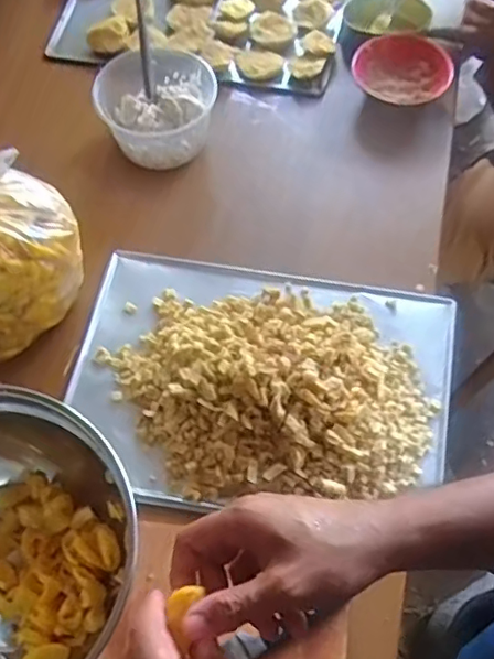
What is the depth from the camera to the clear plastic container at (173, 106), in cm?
94.8
